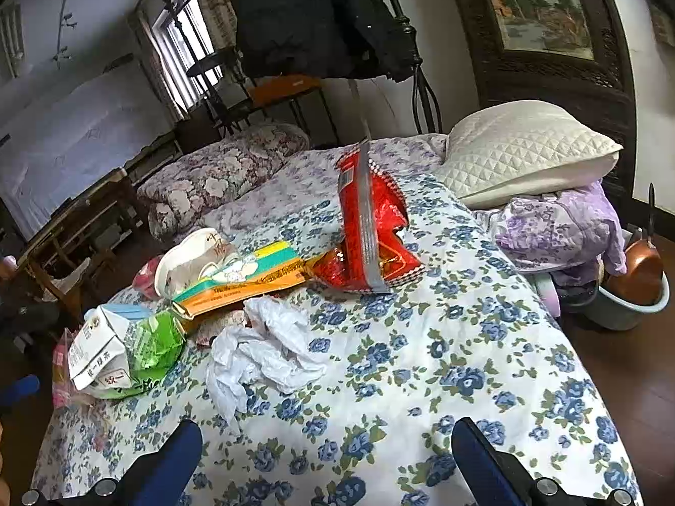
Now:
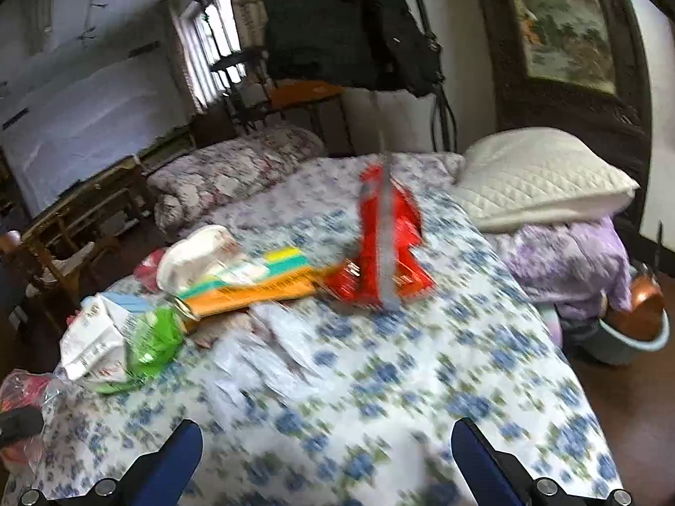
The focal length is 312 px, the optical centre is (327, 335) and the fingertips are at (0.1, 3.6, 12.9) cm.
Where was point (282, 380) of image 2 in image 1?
[279, 369]
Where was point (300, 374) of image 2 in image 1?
[296, 362]
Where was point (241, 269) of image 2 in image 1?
[232, 267]
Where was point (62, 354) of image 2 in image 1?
[69, 367]
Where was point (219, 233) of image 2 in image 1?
[210, 235]
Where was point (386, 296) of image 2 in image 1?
[374, 279]
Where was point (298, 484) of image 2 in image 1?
[301, 467]
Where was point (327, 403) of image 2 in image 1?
[324, 387]
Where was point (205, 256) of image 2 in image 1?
[198, 258]
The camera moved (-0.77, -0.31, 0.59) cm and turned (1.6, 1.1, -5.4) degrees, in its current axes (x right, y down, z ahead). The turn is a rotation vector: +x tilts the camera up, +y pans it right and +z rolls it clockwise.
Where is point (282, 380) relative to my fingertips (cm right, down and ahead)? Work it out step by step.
In image 1: (279, 369)
Lens distortion: too large to triangulate
Depth ≈ 16.1 cm
Right of the camera = (x - centre x) × depth / focal length = (282 - 327) × 16.1 / 312 = -2.3 cm
Down from the camera = (y - centre y) × depth / focal length = (380 - 335) × 16.1 / 312 = 2.3 cm
From the fingertips = (right, down, depth) - fingertips = (-2.3, 2.3, 16.1) - (0.1, 3.6, 12.9) = (-2.4, -1.3, 3.2) cm
Would closing now pinch that exact spot? no
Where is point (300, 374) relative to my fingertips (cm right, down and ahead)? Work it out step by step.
In image 1: (296, 362)
Lens distortion: small
Without the rotation = (296, 362) rotated by (-1.6, -1.1, 5.4) degrees = (287, 368)
Shift in x = 287 - 300 = -13 px
Pixels from centre = 287 - 327 = -40 px
Depth = (focal length × move right - pixels from centre × move ahead) / shift = (312 × (-0.77) - (-40) × 0.59) / (-13) = (-240.24 - (-23.6)) / (-13) = -216.64 / (-13) = 16.7 cm
Right of the camera = (x - centre x) × depth / focal length = (300 - 327) × 16.7 / 312 = -1.4 cm
Down from the camera = (y - centre y) × depth / focal length = (374 - 335) × 16.7 / 312 = 2.1 cm
From the fingertips = (right, down, depth) - fingertips = (-1.4, 2.1, 16.7) - (0.1, 3.6, 12.9) = (-1.5, -1.5, 3.8) cm
Would closing now pinch that exact spot? no
